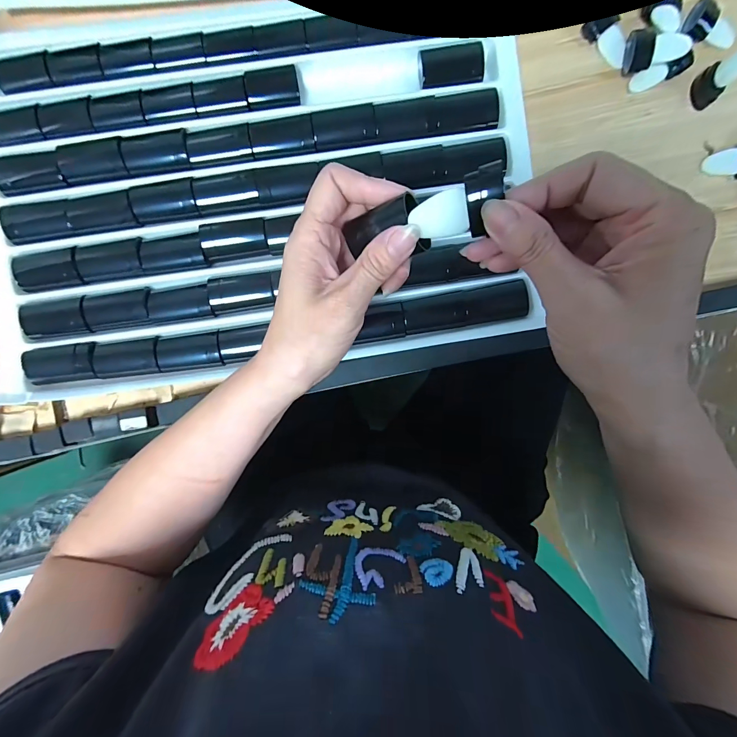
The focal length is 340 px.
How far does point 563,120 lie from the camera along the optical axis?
335 millimetres

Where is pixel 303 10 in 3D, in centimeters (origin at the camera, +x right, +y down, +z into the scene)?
(-6.0, -33.1, 31.6)

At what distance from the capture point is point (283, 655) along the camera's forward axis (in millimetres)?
174

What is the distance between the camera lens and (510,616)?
205 millimetres

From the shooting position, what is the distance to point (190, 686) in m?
0.166

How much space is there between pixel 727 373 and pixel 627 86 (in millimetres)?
548

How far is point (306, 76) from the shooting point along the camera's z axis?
319mm

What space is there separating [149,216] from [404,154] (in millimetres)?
242

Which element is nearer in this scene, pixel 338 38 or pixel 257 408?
pixel 257 408

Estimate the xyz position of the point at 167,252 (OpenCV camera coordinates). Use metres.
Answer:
(-0.187, -0.108, 0.318)

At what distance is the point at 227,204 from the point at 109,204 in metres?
0.104

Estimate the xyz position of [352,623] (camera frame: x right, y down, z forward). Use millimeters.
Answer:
(-9, 143, 192)

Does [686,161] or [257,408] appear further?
[686,161]

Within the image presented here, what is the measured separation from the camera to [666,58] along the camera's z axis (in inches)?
12.46

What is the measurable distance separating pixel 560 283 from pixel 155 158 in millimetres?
355

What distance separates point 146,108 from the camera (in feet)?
1.013

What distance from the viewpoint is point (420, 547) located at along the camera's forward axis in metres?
0.240

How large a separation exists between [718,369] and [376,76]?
75.0cm

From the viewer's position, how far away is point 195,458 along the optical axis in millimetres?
237

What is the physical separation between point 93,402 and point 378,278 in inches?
12.38

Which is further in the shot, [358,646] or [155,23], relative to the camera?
[155,23]
